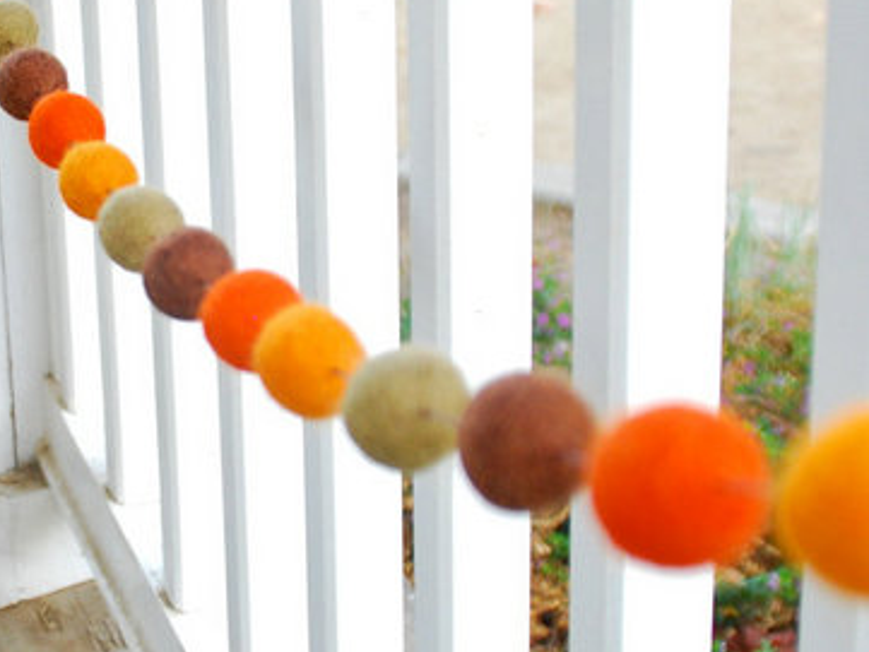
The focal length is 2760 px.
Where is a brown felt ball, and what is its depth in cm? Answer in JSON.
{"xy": [528, 441], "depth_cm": 47.0}
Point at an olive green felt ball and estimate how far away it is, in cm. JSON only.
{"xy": [405, 407], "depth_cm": 49.6}
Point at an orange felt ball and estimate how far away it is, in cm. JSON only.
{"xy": [680, 484], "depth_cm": 42.8}
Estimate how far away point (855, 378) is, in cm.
56.6
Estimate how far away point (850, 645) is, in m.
0.581
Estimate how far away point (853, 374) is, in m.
0.566
